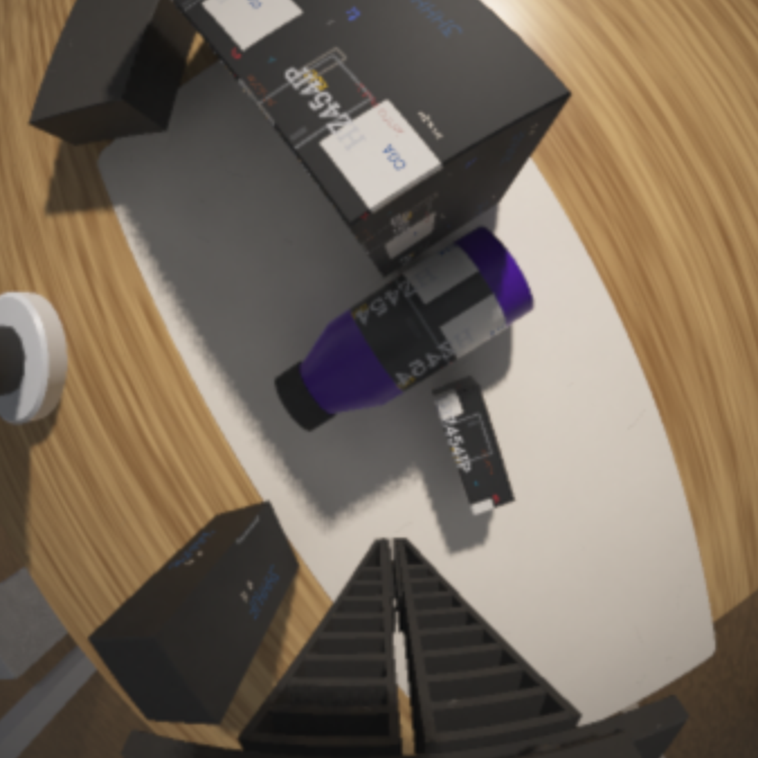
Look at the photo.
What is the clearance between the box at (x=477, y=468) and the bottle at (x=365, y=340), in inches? 0.3
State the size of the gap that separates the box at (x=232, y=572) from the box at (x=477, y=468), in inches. 4.0
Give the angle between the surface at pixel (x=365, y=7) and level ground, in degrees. 0
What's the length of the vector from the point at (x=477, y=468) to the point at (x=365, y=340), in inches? 2.9
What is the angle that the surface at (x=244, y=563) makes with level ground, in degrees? 90
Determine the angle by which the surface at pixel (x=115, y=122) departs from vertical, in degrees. 0
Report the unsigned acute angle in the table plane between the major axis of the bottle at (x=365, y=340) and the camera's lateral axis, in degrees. 33
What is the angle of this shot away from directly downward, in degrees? 8
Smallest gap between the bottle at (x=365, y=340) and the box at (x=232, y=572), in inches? 2.2
